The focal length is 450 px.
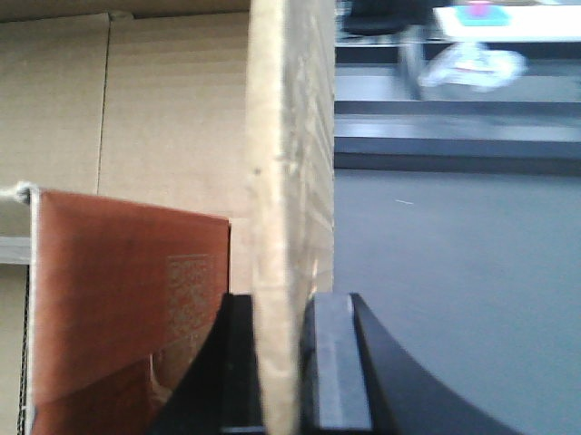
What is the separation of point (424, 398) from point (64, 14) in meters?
0.344

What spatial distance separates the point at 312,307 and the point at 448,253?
2.152ft

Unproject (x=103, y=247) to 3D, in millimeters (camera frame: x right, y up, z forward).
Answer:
(-55, -13, 134)

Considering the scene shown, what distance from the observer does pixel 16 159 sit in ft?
1.025

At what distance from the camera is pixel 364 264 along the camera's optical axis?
713 millimetres

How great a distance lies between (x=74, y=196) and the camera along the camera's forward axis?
0.398 ft

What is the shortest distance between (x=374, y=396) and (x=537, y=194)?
0.801 m

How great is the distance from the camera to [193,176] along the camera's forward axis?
0.295m

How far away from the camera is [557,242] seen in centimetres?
69.2

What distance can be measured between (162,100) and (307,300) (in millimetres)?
242

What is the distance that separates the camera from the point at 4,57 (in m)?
0.293

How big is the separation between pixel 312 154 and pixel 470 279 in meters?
0.613

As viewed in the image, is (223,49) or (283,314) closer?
(283,314)

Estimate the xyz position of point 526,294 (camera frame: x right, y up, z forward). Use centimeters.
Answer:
(32.5, -12.6, 62.9)

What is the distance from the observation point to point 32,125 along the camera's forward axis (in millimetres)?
315

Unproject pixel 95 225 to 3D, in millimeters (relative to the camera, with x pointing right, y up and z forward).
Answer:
(-56, -6, 129)

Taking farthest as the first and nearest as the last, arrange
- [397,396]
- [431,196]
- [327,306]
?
[431,196], [327,306], [397,396]

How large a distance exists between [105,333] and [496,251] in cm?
66.9

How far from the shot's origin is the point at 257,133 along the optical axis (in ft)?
0.258

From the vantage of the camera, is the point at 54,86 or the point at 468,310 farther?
the point at 468,310

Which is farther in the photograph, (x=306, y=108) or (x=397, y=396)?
(x=306, y=108)

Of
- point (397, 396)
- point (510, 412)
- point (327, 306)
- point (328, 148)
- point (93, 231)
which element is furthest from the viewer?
point (510, 412)

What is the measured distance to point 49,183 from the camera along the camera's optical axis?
0.998 ft
